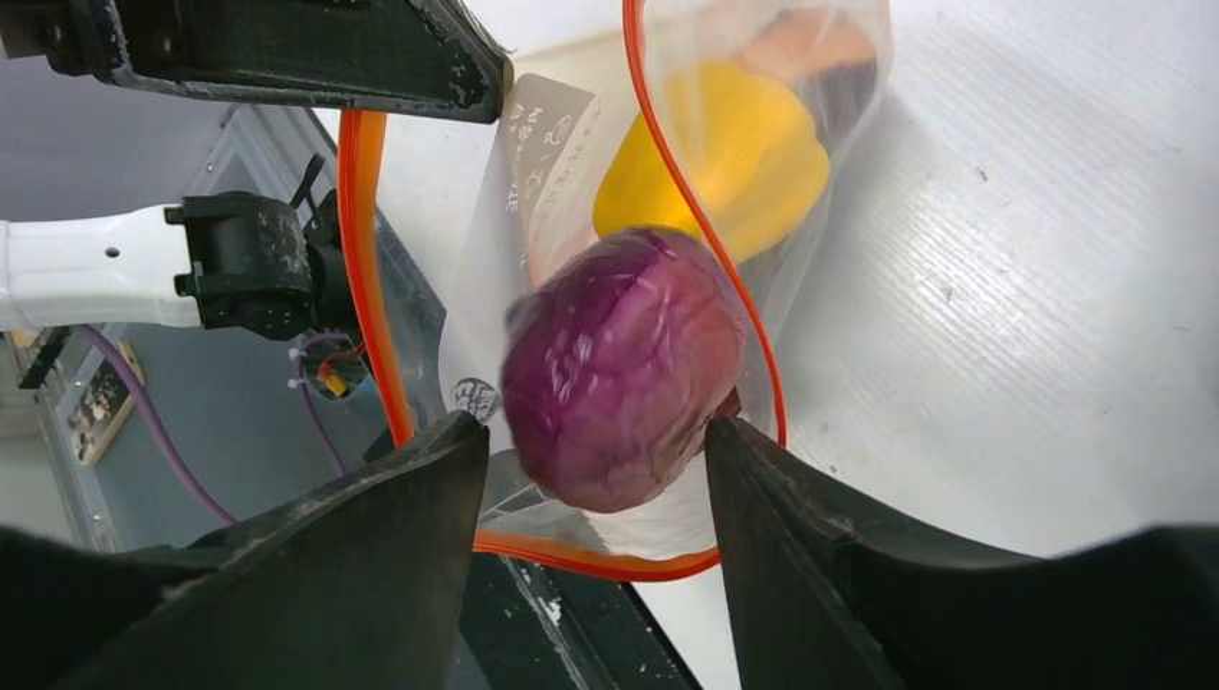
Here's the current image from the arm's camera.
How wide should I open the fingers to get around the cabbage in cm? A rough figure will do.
6cm.

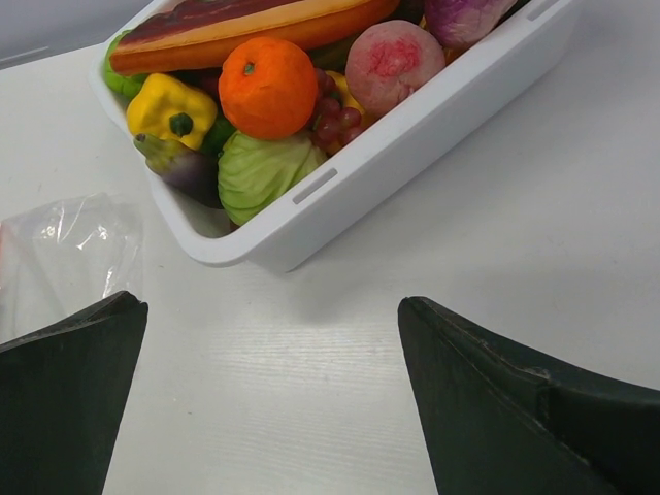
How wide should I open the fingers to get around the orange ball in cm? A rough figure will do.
7cm.

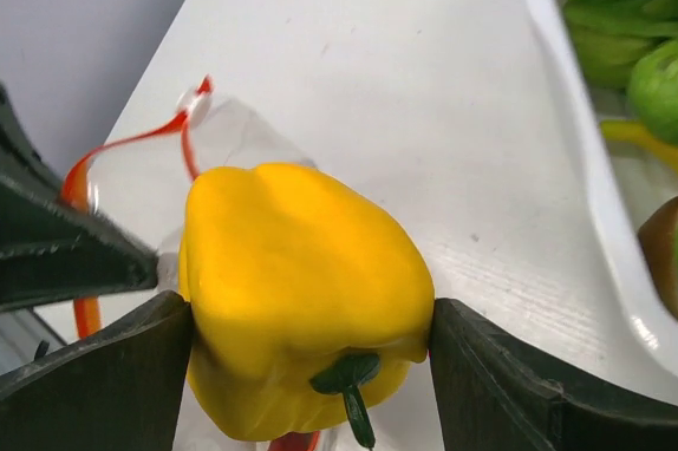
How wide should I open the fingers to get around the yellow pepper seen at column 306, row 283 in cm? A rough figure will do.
6cm.

